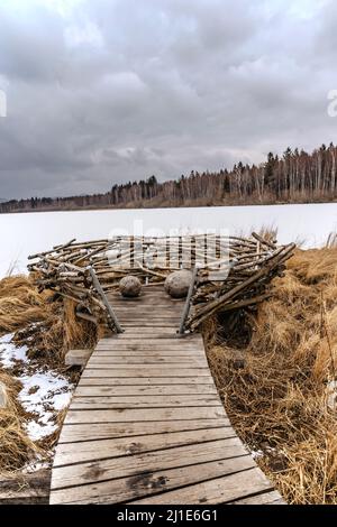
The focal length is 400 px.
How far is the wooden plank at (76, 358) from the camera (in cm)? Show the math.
Edges: (64, 357), (90, 356)
True size ≈ 31.3 cm
Size in pixels = sqrt((90 - 64)^2 + (357 - 356)^2) = 26 px
Depth = focal length * true size / size in pixels = 400 * 31.3 / 26 = 481.5 cm
